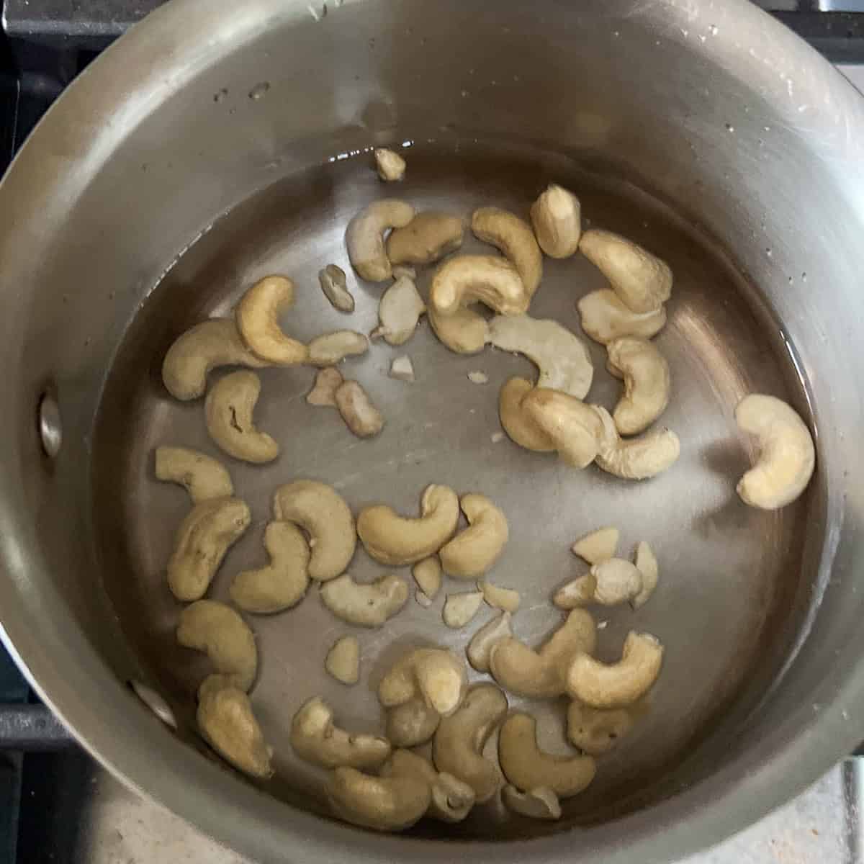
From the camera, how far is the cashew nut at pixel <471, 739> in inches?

Approximately 12.0 inches

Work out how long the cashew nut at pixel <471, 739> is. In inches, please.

Approximately 1.0 inches

